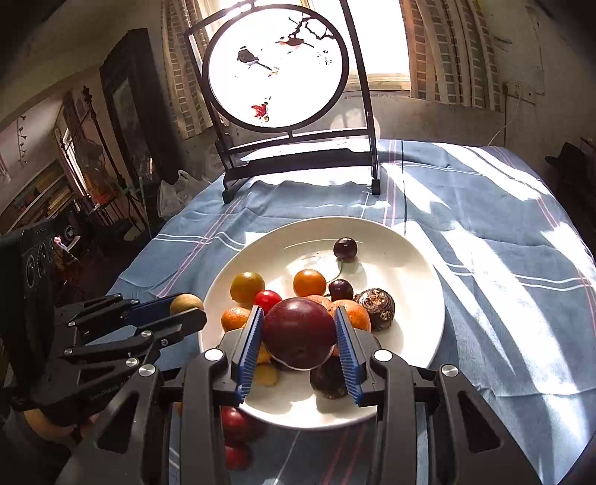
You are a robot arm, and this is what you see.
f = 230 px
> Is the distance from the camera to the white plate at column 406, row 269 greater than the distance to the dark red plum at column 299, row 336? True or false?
True.
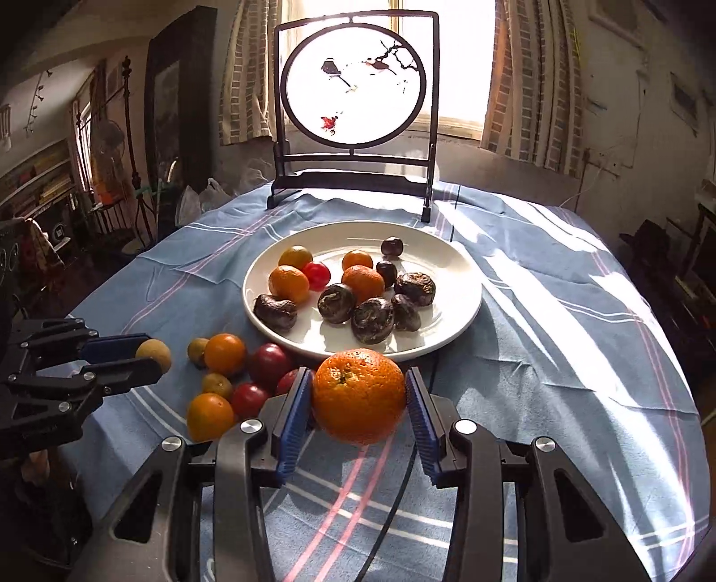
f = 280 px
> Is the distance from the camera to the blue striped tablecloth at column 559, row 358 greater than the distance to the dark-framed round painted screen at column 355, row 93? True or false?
False.
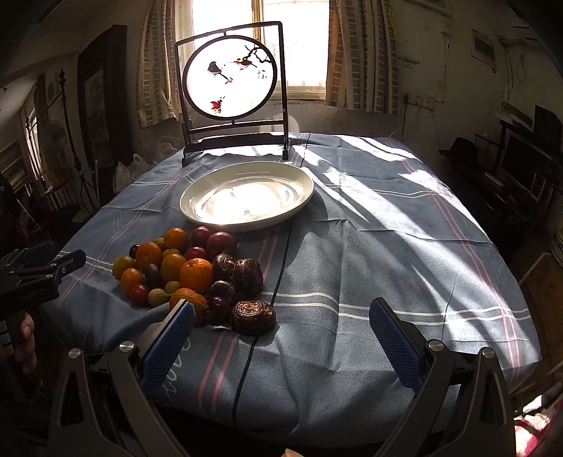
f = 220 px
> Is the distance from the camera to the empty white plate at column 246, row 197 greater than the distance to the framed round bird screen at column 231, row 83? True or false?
False.
